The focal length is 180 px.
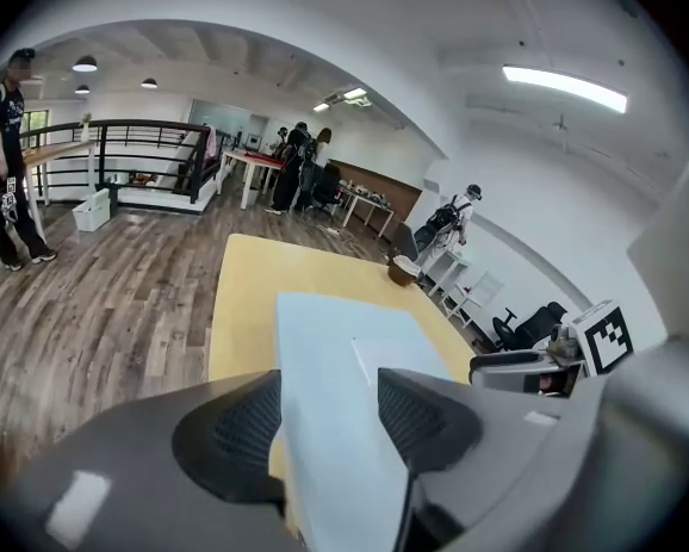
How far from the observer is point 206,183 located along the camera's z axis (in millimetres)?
2521

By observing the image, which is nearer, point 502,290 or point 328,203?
point 502,290

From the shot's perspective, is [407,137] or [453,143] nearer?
[453,143]

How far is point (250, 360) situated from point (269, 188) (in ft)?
15.877

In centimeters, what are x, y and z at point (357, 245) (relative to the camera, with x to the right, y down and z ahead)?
(23.1, -57.5, 330.5)

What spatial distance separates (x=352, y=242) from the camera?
3325 millimetres

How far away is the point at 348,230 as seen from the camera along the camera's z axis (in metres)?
3.862

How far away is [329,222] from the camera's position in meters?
3.777

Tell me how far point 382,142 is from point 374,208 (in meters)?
2.166

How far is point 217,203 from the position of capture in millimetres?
2267

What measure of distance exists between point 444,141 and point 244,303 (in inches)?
151.25

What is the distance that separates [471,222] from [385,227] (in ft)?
7.124

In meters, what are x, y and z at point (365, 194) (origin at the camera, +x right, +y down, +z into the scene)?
(0.489, -1.877, 3.985)

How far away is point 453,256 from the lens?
103.32 inches

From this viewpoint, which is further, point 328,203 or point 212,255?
point 328,203

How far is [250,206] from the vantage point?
8.666ft

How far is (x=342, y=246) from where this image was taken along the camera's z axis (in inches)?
115.75

